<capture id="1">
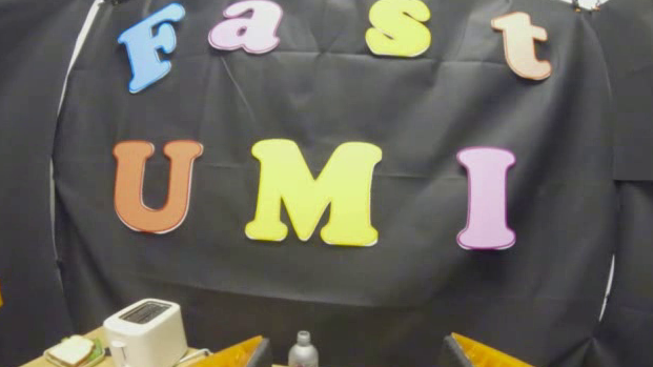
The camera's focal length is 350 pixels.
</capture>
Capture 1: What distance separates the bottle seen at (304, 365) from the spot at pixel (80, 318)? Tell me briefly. Around 38.4 in, point to point.
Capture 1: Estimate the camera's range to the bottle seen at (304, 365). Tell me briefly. Depth: 24.4 in.
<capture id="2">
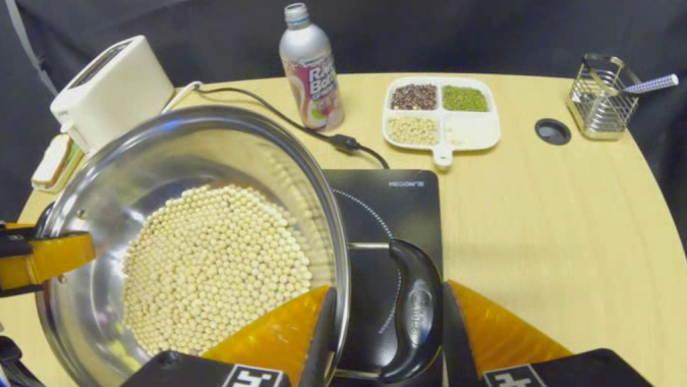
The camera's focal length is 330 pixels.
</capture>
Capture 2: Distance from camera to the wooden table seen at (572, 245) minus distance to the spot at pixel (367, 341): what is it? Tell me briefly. By about 2.1 in.
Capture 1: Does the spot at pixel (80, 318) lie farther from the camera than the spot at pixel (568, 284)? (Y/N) Y
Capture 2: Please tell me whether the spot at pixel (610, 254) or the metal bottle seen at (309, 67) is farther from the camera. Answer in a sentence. The metal bottle seen at (309, 67) is farther.
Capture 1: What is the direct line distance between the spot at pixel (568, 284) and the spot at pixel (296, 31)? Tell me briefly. Approximately 48.8 in.
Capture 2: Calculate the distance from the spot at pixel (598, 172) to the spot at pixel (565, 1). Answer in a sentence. They're about 15.4 in apart.
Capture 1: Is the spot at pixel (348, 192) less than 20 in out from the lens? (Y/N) N
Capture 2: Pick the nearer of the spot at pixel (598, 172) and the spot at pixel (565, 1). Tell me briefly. the spot at pixel (598, 172)
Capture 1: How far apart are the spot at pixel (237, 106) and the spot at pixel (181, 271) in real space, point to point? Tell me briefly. ~23.2 in
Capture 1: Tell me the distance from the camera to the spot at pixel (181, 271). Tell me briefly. Depth: 37.2 in.
